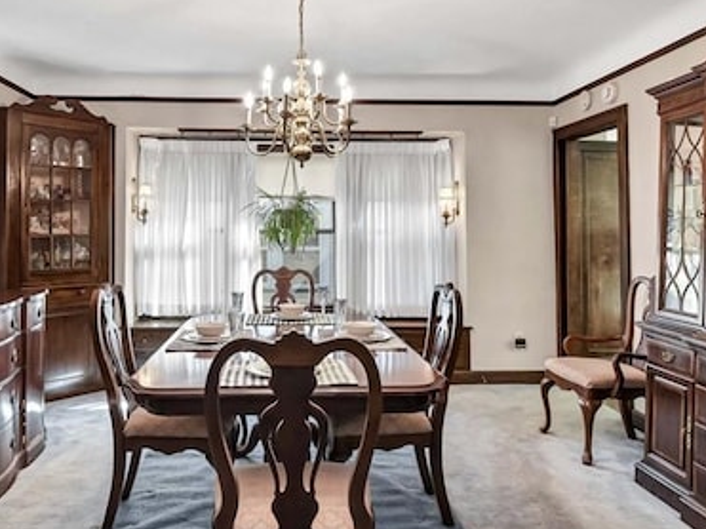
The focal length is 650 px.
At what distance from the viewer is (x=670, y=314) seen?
3.37 metres

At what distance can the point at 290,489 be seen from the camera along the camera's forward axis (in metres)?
1.87

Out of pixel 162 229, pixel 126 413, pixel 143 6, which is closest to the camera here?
pixel 126 413

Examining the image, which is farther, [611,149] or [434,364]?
[611,149]

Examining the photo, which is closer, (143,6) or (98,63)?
(143,6)

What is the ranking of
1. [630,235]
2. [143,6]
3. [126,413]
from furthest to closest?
[630,235], [143,6], [126,413]

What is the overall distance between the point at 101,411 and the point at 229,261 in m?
1.64

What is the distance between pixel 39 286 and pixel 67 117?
50.2 inches

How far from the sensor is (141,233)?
545 centimetres

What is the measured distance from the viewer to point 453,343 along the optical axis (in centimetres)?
293

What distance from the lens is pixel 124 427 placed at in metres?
2.81

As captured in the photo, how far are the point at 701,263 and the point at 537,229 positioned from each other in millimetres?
2562

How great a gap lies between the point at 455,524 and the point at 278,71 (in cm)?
343

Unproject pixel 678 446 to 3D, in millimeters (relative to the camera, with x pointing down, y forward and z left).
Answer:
(841, 3239, -1507)

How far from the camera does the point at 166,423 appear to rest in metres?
2.80

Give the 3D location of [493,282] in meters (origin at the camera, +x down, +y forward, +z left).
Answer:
(0.14, 5.65, -1.18)

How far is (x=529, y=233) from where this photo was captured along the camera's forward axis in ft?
18.6

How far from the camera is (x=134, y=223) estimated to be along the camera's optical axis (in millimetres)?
5397

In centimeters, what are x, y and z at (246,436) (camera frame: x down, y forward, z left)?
(91, 348, 57)

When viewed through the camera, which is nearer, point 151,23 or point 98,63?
point 151,23

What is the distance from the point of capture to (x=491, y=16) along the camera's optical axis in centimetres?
384

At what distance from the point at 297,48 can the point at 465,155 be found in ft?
6.17

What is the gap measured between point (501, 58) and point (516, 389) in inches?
103
